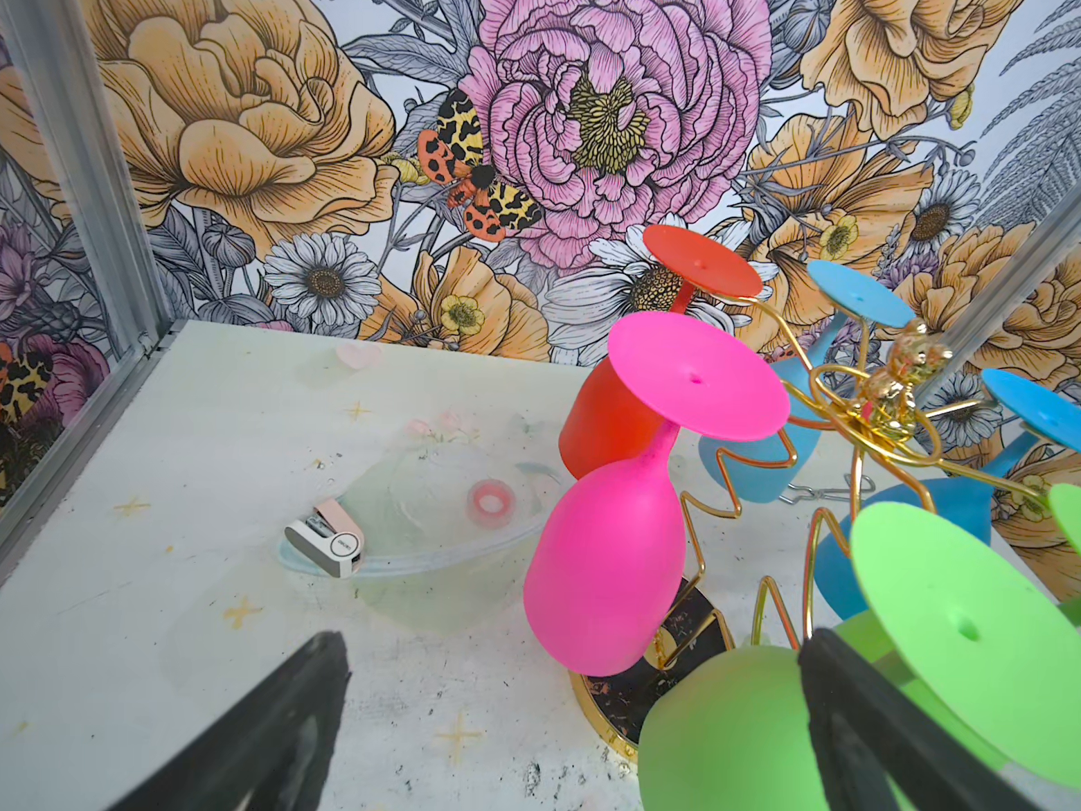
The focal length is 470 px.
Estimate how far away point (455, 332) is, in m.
0.652
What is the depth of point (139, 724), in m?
0.296
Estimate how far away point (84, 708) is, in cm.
29.4
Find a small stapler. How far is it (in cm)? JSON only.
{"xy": [326, 535], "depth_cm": 39.1}
